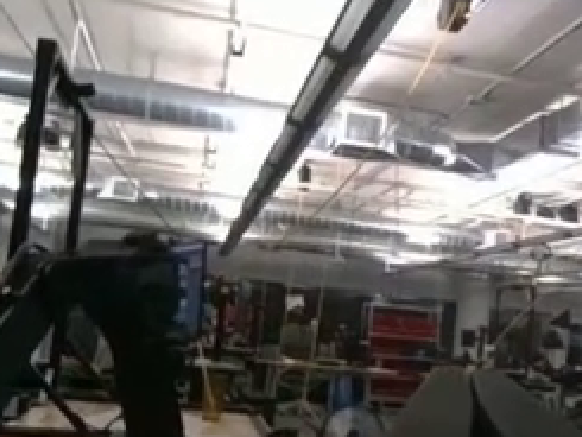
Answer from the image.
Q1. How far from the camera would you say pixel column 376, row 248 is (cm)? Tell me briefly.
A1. In camera coordinates, pixel column 376, row 248 has a depth of 478.5 cm.

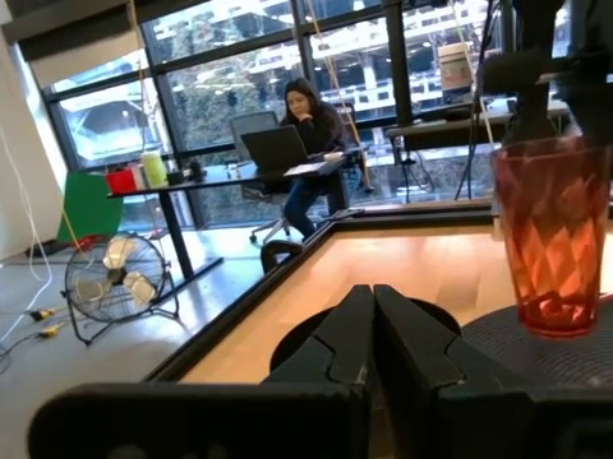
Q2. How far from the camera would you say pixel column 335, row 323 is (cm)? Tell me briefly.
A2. In camera coordinates, pixel column 335, row 323 has a depth of 8.0 cm.

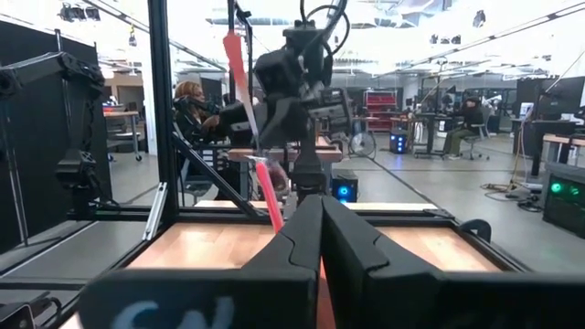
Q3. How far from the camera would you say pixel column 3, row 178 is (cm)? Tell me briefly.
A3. In camera coordinates, pixel column 3, row 178 has a depth of 167.8 cm.

